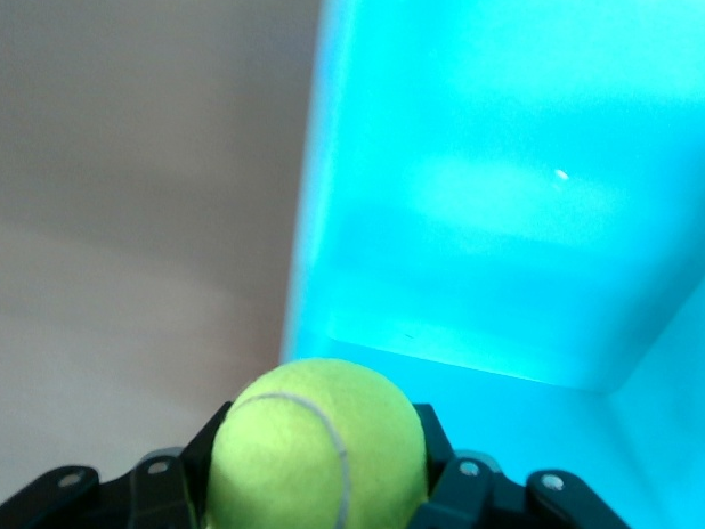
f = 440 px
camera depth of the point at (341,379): 12.7 centimeters.
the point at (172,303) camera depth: 31.0 centimeters.
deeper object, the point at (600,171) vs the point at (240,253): The point at (240,253).
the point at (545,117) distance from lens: 22.7 centimeters.
